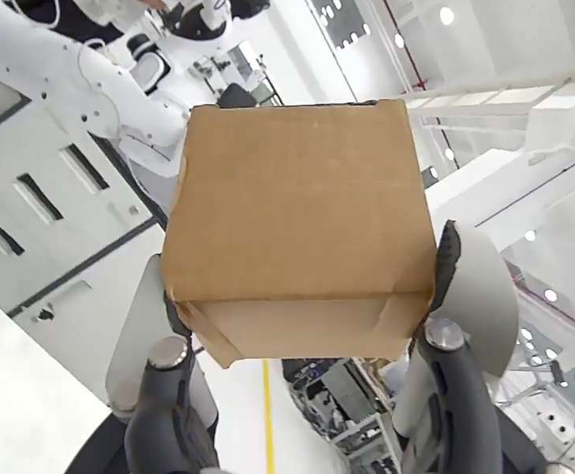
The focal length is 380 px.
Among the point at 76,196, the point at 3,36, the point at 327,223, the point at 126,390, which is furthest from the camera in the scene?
the point at 76,196

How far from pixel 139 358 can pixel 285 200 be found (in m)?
0.055

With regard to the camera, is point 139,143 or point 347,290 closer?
point 347,290

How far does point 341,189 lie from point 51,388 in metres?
0.767

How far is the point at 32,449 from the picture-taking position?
588mm

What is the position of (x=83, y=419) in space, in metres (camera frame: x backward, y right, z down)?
(-0.703, -0.369, 0.329)

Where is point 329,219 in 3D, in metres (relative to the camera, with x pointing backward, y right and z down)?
(-0.108, 0.011, -0.005)

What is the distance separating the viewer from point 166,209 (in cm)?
100.5

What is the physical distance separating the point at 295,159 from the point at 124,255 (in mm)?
976

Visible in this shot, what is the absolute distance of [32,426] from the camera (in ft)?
2.008

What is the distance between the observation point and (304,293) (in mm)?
99

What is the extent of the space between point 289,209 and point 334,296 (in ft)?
0.094

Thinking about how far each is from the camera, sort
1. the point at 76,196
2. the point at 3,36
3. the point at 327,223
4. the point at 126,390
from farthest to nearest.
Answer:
the point at 76,196, the point at 3,36, the point at 327,223, the point at 126,390

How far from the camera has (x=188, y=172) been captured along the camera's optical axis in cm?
12.0

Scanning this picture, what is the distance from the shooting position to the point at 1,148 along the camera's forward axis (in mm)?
910

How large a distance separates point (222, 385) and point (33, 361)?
86.47 inches

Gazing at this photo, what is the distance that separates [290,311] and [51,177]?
1.004 meters

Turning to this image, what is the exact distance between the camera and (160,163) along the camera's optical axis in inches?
21.02

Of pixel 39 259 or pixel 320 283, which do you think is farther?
pixel 39 259

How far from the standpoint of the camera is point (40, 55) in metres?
0.465

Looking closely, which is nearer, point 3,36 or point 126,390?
point 126,390

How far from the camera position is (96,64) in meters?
0.478

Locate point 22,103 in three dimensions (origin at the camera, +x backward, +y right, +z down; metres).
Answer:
(-0.890, -0.577, -0.288)
